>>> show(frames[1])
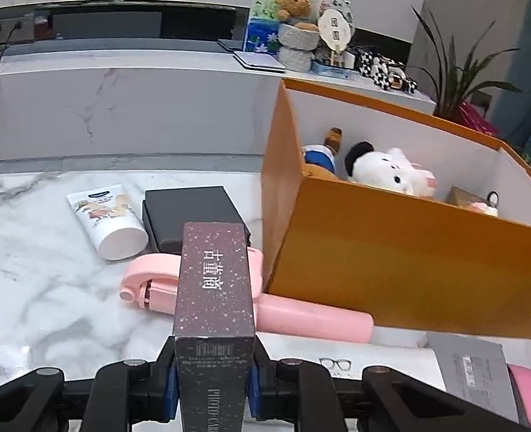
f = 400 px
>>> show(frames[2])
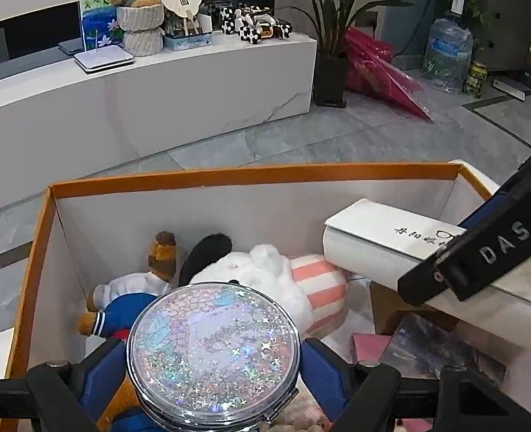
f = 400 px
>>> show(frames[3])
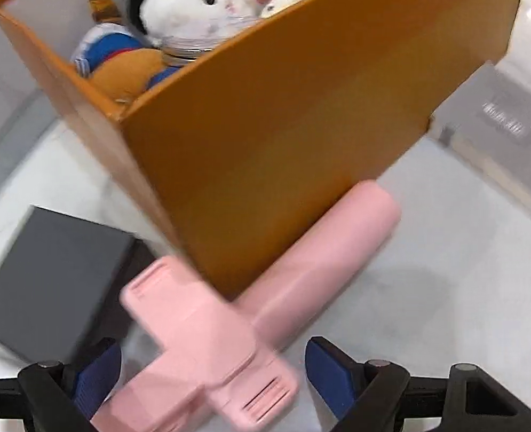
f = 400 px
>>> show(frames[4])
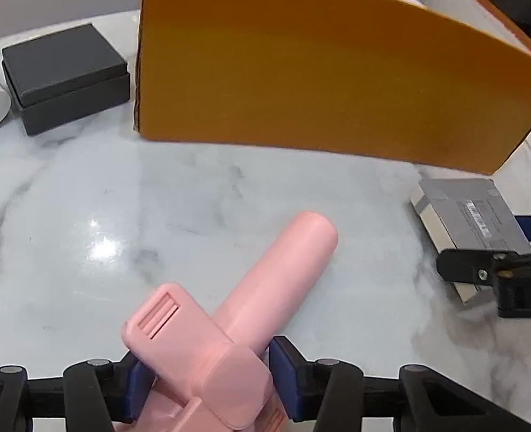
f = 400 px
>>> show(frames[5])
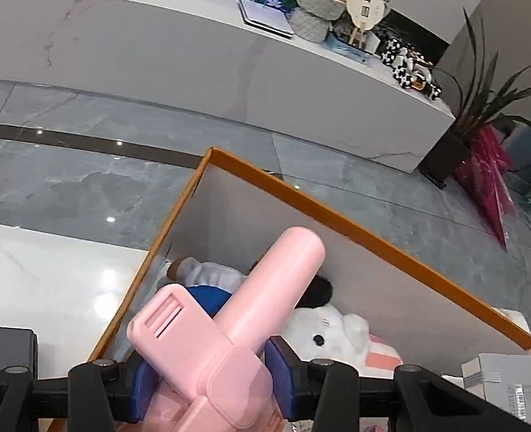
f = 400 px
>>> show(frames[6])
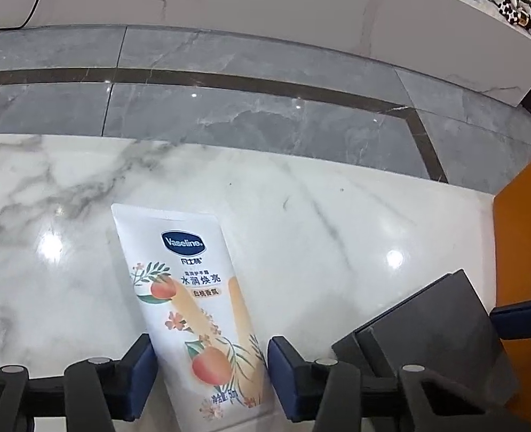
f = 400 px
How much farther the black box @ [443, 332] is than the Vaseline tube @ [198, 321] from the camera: 1.2 inches.
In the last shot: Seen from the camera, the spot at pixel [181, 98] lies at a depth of 32.2 inches.
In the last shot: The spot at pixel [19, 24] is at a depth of 32.8 inches.
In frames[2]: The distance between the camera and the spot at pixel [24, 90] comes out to 35.0 inches.
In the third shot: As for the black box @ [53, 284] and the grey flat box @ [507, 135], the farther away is the grey flat box.
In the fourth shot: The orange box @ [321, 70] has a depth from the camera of 8.3 inches.
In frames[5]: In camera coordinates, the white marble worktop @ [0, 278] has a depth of 8.8 inches.
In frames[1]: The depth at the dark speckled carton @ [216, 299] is 4.4 inches.
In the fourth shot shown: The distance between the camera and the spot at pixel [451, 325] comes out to 8.1 inches.
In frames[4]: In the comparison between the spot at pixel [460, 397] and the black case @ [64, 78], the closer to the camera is the spot at pixel [460, 397].
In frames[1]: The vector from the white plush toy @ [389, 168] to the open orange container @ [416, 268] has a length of 5.9 inches.
